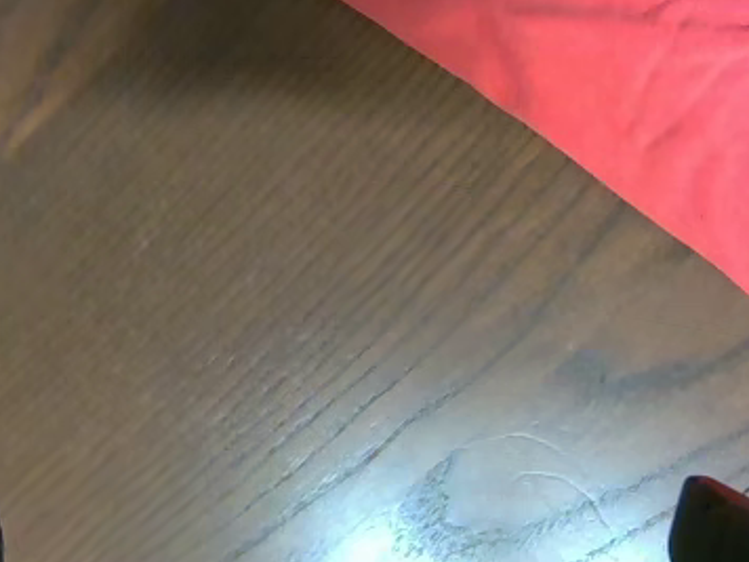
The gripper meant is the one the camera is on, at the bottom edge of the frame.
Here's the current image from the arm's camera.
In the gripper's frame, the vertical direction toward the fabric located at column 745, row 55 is up.
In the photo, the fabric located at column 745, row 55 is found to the right of the gripper.
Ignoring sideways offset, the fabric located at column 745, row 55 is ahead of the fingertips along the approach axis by 15.0 cm.
